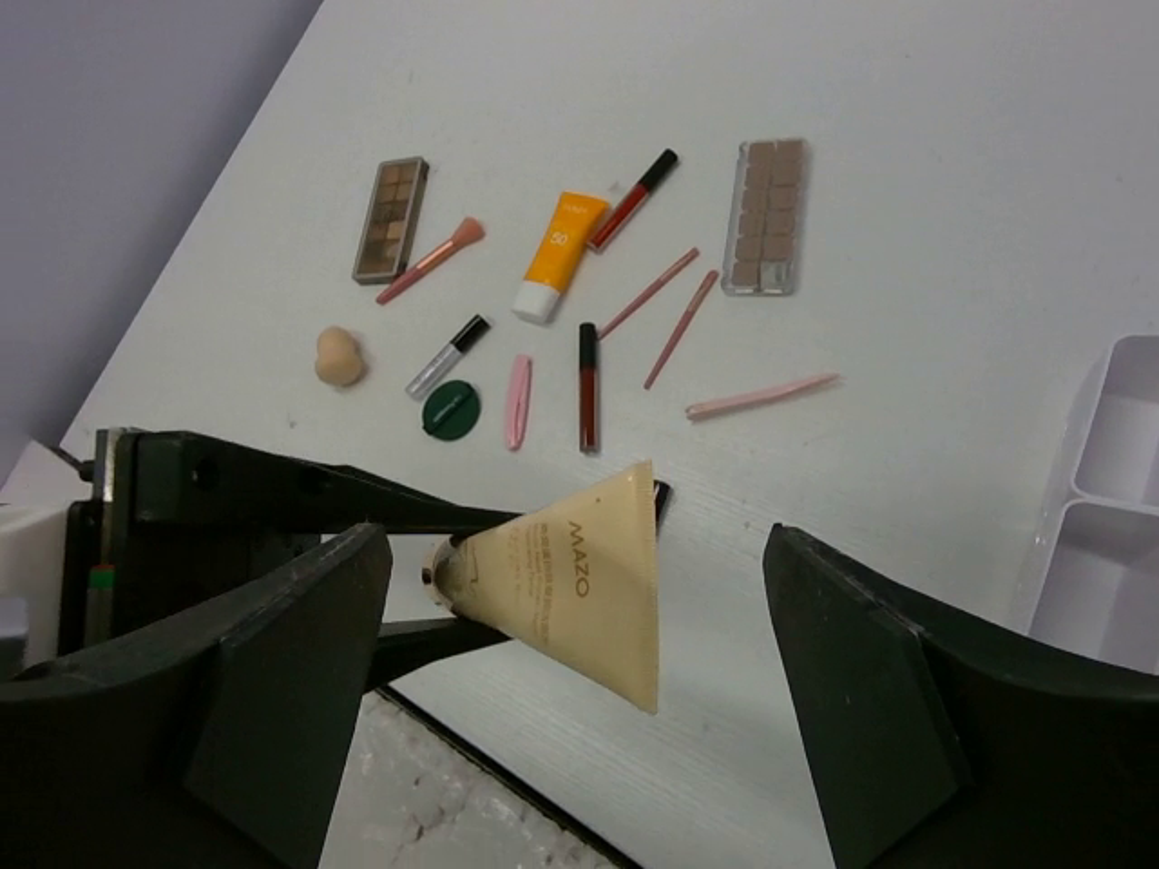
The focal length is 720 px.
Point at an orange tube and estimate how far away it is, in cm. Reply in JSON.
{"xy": [558, 252], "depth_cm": 57.8}
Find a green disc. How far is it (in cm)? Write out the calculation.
Position in the image: (450, 411)
Edge pixels: (451, 381), (451, 440)
Size in pixels = 440 - 381 = 59 px
True size ≈ 5.0 cm
Distance = focal length * true size / size in pixels = 720 * 5.0 / 59 = 61.0 cm
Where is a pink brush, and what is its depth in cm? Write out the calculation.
Position in the image: (431, 259)
Edge pixels: (390, 301), (480, 222)
Size in pixels = sqrt((480 - 390)^2 + (301 - 222)^2) = 120 px
True size ≈ 10.9 cm
Distance = focal length * true size / size in pixels = 720 * 10.9 / 120 = 65.4 cm
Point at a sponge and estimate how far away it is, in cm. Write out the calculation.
Position in the image: (337, 355)
Edge pixels: (341, 328), (341, 388)
Size in pixels = 388 - 328 = 60 px
True size ≈ 5.3 cm
Distance = focal length * true size / size in pixels = 720 * 5.3 / 60 = 63.6 cm
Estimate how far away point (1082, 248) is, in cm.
45.6
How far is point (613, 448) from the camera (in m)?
0.53
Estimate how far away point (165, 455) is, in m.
0.17
